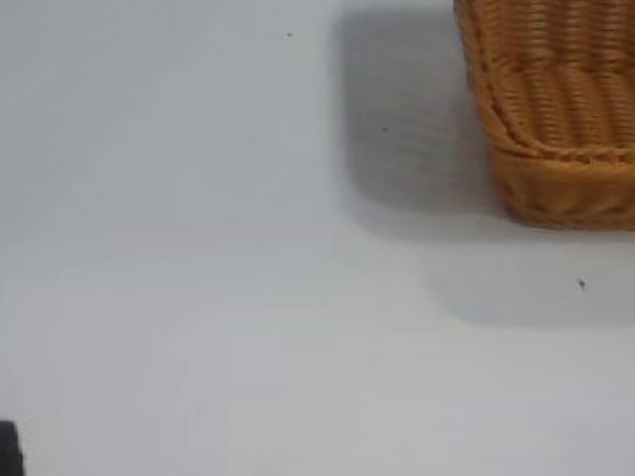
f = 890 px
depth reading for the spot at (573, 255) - 0.431 m
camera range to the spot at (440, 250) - 0.433 m
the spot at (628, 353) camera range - 0.396 m
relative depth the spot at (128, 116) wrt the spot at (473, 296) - 0.075 m
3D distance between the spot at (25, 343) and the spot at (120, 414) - 0.058 m
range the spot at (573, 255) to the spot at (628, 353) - 0.058 m
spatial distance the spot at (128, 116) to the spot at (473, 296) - 0.211 m
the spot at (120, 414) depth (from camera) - 0.376 m
